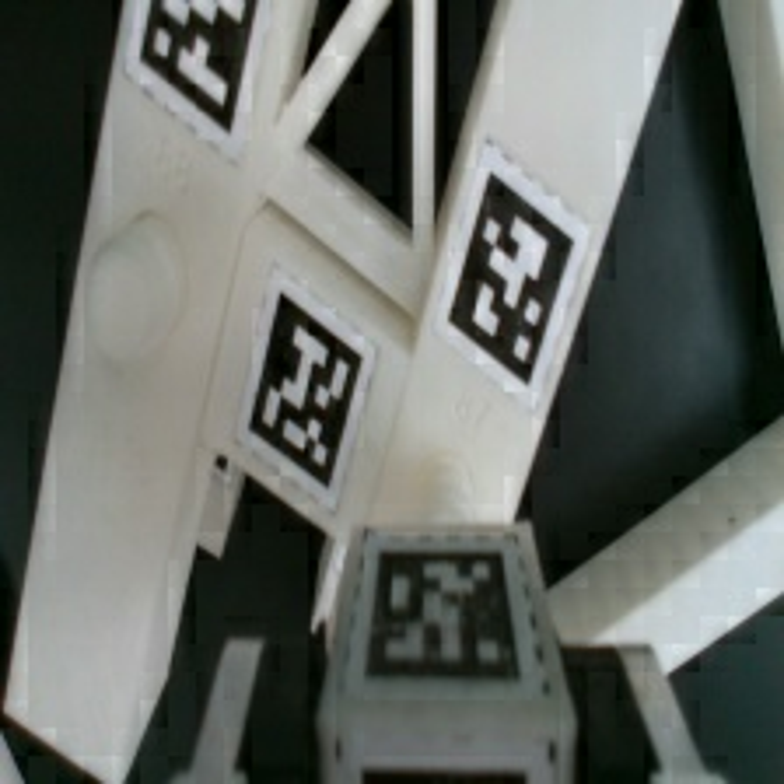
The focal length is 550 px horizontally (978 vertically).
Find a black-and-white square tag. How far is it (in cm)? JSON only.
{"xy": [306, 393], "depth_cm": 13.2}
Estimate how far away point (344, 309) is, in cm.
12.9
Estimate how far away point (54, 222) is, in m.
0.22
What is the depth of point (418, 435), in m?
0.13
